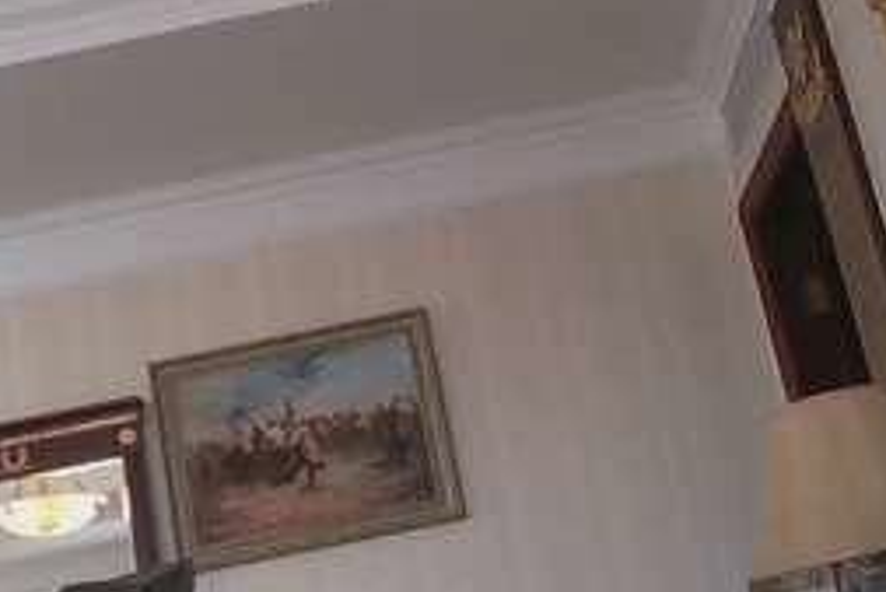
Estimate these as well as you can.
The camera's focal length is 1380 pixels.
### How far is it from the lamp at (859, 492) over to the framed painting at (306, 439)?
About 6.0 ft

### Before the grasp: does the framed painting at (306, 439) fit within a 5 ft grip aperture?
Yes

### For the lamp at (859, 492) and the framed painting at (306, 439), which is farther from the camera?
The framed painting

